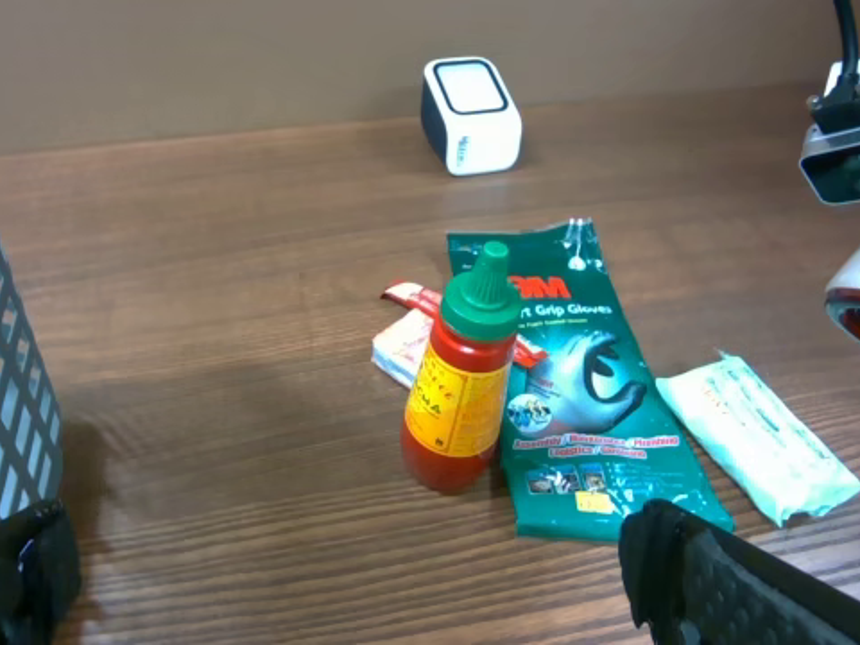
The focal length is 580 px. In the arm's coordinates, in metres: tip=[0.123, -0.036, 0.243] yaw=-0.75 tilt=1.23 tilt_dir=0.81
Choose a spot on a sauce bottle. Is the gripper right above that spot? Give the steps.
Sauce bottle: pixel (454, 411)
Spot straight below the gripper: below the image
Error right in the image: about 0.058 m
Error up in the image: about 0.151 m
Image right, in the arm's axes = (cos(yaw), sin(yaw)) = (cos(-0.75), sin(-0.75)) = (0.732, -0.682)
Image up, in the arm's axes = (-sin(yaw), cos(yaw)) = (0.682, 0.732)
Move = error right * image right + error up * image up = 0.058 * (0.732, -0.682) + 0.151 * (0.682, 0.732) = (0.145, 0.071) m
New position = tip + move = (0.123, -0.036) + (0.145, 0.071) = (0.268, 0.035) m
Length of the move = sqrt(0.145^2 + 0.071^2) = 0.161 m
Lined up (within 0.02 m)? 0.161 >= 0.02, so no
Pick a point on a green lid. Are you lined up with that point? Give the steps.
Green lid: pixel (482, 298)
Spot straight below the gripper: below the image
Error right in the image: about 0.063 m
Error up in the image: about 0.167 m
Image right, in the arm's axes = (cos(yaw), sin(yaw)) = (cos(-0.75), sin(-0.75)) = (0.732, -0.682)
Image up, in the arm's axes = (-sin(yaw), cos(yaw)) = (0.682, 0.732)
Move = error right * image right + error up * image up = 0.063 * (0.732, -0.682) + 0.167 * (0.682, 0.732) = (0.160, 0.079) m
New position = tip + move = (0.123, -0.036) + (0.160, 0.079) = (0.283, 0.043) m
Length of the move = sqrt(0.160^2 + 0.079^2) = 0.178 m
Lined up (within 0.02 m)? 0.178 >= 0.02, so no
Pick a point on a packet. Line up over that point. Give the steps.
Packet: pixel (769, 450)
Spot straight below the gripper: below the image
Error right in the image: about 0.273 m
Error up in the image: about 0.163 m
Image right, in the arm's axes = (cos(yaw), sin(yaw)) = (cos(-0.75), sin(-0.75)) = (0.732, -0.682)
Image up, in the arm's axes = (-sin(yaw), cos(yaw)) = (0.682, 0.732)
Move = error right * image right + error up * image up = 0.273 * (0.732, -0.682) + 0.163 * (0.682, 0.732) = (0.311, -0.067) m
New position = tip + move = (0.123, -0.036) + (0.311, -0.067) = (0.434, -0.103) m
Length of the move = sqrt(0.311^2 + (-0.067)^2) = 0.318 m
Lined up to begin with (within 0.02 m)? 0.318 >= 0.02, so no
